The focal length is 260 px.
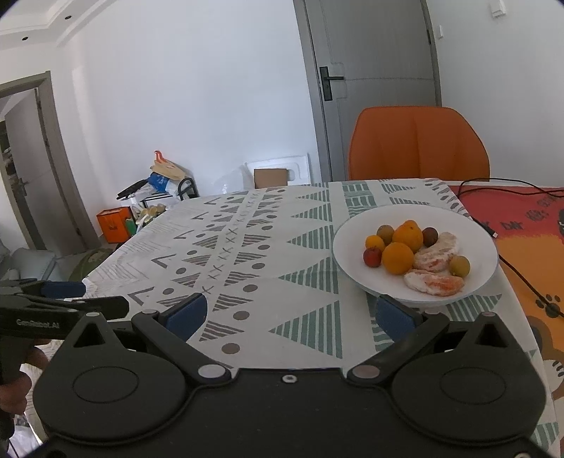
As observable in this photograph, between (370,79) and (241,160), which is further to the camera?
(241,160)

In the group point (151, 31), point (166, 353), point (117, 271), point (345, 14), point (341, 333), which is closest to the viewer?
point (166, 353)

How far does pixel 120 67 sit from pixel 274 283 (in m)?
2.402

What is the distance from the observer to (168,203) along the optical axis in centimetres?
187.4

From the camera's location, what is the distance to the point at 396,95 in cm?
143.2

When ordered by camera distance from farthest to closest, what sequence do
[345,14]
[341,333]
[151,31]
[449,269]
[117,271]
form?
[151,31] > [345,14] > [117,271] > [449,269] > [341,333]

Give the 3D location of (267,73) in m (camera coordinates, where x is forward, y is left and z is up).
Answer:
(1.516, 0.151, 1.058)

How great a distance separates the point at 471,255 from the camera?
265 mm

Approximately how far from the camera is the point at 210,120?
1736mm

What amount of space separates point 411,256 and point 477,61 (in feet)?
4.048

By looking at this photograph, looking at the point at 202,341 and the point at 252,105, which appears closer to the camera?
the point at 202,341

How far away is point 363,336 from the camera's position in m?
0.230

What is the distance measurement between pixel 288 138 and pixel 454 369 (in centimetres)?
179.8

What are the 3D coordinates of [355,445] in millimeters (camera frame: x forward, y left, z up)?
(35, -12, -38)

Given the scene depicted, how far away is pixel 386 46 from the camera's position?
1.284 meters

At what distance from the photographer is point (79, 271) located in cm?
191.5

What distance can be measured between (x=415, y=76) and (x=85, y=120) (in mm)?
2883

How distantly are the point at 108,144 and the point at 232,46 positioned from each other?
1472mm

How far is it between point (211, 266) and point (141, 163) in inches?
82.28

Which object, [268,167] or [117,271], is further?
[268,167]

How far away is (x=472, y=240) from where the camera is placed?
27.8 centimetres

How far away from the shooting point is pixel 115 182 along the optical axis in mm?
2120

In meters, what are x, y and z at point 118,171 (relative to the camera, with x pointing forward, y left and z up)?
(2.055, 1.616, 0.584)
